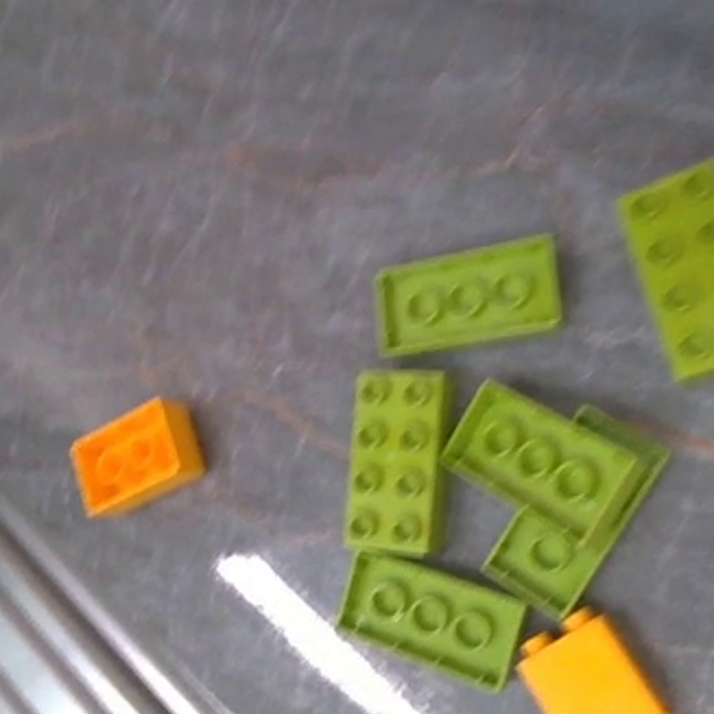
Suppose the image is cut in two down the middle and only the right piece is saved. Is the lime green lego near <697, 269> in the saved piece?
yes
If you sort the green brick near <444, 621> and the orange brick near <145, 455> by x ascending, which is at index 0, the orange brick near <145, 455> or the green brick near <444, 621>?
the orange brick
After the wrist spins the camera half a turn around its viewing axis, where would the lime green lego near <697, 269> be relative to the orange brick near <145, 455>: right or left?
left
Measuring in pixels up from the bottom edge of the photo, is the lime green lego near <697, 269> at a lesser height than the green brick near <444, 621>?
no
